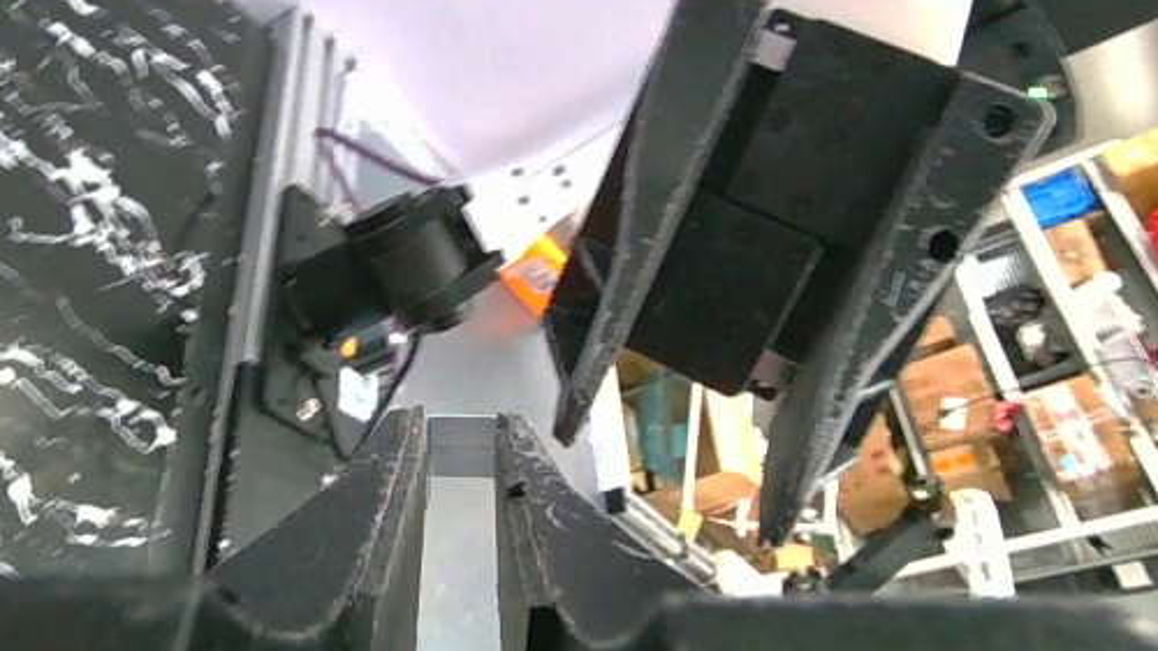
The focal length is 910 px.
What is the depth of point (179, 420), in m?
0.52
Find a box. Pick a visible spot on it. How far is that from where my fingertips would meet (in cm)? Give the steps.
Where the fingertips would meet: at (454, 431), depth ≈ 14.9 cm
Box: at (1073, 242), depth ≈ 367.9 cm
Ahead = object depth - fingertip depth = 367.9 - 14.9 = 353.0 cm
Right of the fingertips ≈ 250.0 cm
Down from the fingertips ≈ -31.6 cm
Distance = √(ahead² + right² + down²) = √(353.0² + 250.0² + (-31.6)²) = 433.7 cm
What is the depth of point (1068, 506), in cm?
340.2
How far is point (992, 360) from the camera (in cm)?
365.8
